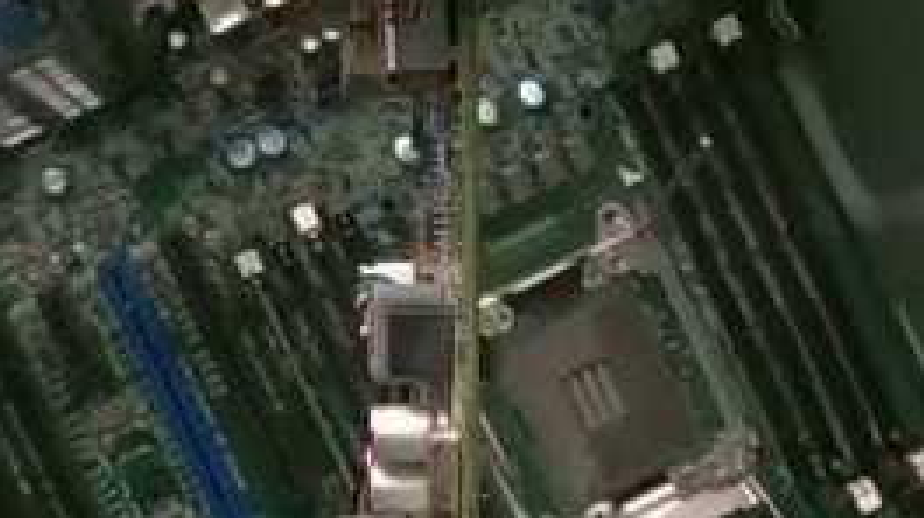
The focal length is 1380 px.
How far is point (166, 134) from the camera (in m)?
0.422
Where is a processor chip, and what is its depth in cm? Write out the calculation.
Position in the image: (589, 383)
Edge pixels: (557, 316), (642, 485)
Apparent size = √((642 − 557)² + (485 − 316)²) = 189 px
Actual size ≈ 5.8 cm
Distance from the camera = focal length × actual size ÷ apparent size = 1380 × 5.8 ÷ 189 = 42.3 cm
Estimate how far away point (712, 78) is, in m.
0.415
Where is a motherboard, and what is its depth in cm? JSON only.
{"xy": [78, 386], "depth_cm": 42.4}
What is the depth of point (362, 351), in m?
0.420
